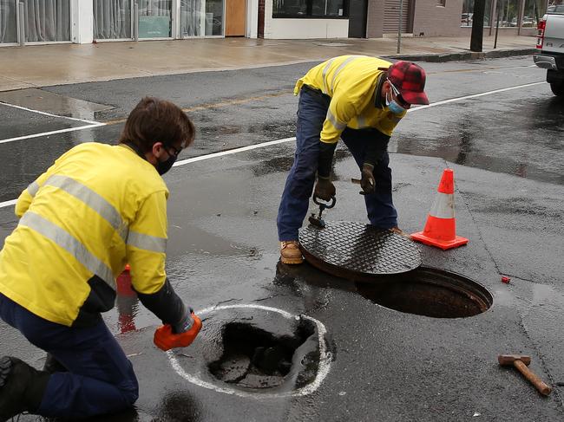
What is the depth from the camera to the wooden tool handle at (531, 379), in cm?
369.1
